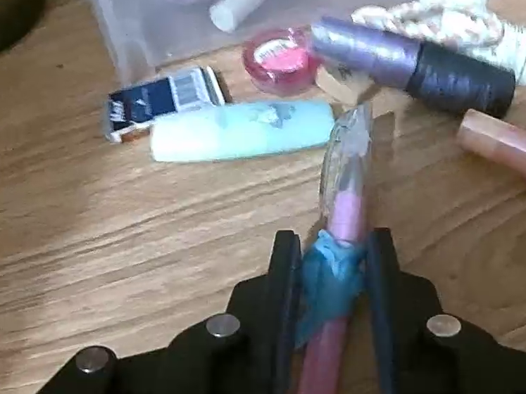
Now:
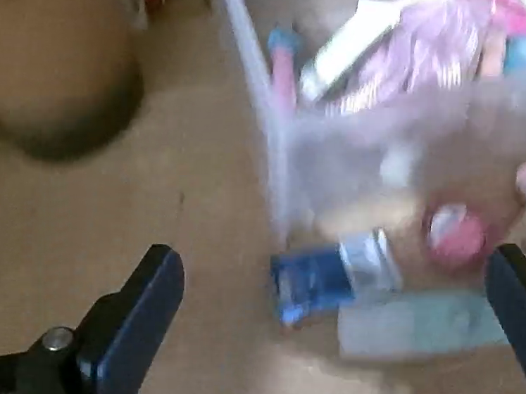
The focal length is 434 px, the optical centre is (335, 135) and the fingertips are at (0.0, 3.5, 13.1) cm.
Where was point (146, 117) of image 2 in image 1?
[44, 23]
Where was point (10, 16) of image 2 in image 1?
out of view
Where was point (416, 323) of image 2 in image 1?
[219, 122]
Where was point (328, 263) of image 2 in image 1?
[157, 90]
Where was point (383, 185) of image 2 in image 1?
[218, 30]
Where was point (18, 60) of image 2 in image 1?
out of view
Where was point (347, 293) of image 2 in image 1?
[172, 112]
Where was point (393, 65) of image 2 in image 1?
out of view
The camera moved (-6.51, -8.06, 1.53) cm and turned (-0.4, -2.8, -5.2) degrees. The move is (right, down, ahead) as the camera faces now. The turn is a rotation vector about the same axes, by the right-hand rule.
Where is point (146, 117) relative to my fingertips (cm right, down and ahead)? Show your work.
Same point in image 1: (44, 23)
Lens distortion: too large to triangulate
Depth by eye ~ 22.0 cm
Right of the camera ~ -10.3 cm
Down from the camera ~ -1.0 cm
From the fingertips = (right, down, depth) - fingertips = (-10.3, -1.0, 22.0) - (0.0, 3.5, 13.1) = (-10.3, -4.5, 8.9) cm
Between the fingers? no
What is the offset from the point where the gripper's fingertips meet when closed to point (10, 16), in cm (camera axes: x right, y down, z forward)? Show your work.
Same point in image 1: out of view, so can't triangulate
Depth by eye ~ 12.6 cm
Right of the camera ~ -12.4 cm
Down from the camera ~ -4.5 cm
From the fingertips = (right, down, depth) - fingertips = (-12.4, -4.5, 12.6) - (0.0, 3.5, 13.1) = (-12.4, -8.0, -0.5) cm
Between the fingers? no
